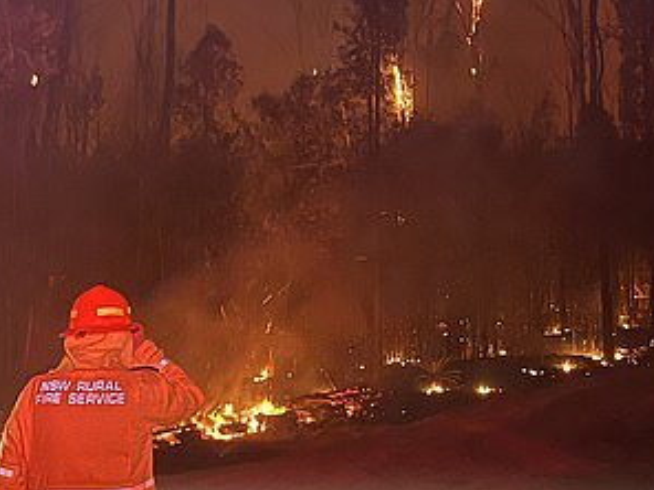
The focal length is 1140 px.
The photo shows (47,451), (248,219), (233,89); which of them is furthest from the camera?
(233,89)

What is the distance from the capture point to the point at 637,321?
51.2 m

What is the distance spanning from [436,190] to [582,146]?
213 inches

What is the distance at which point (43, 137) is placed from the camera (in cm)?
3428

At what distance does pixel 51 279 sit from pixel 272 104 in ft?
53.0

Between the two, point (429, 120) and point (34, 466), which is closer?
point (34, 466)

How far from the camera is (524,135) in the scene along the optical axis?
38626mm

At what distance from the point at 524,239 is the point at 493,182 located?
2.19 meters

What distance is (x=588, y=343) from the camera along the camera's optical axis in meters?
34.5

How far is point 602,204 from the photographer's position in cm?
3437

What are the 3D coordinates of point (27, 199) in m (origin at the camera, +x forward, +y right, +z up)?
(26.84, -6.82, 1.03)

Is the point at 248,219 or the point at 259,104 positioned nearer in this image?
the point at 248,219

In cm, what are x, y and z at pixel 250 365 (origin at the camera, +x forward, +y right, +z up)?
(2283, -150, -240)

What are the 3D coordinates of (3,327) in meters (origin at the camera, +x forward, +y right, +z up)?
(22.59, -6.21, -1.61)

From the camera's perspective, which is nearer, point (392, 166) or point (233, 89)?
point (392, 166)

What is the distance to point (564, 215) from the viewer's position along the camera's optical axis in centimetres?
3435

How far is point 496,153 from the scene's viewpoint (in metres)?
36.4

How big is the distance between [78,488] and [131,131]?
30276 millimetres

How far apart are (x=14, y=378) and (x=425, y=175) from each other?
51.7 ft

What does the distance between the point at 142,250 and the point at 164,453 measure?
810cm

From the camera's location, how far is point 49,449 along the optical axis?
432cm

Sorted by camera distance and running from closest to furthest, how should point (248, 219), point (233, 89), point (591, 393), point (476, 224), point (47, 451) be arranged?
point (47, 451) < point (591, 393) < point (248, 219) < point (476, 224) < point (233, 89)

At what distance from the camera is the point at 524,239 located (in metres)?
33.6
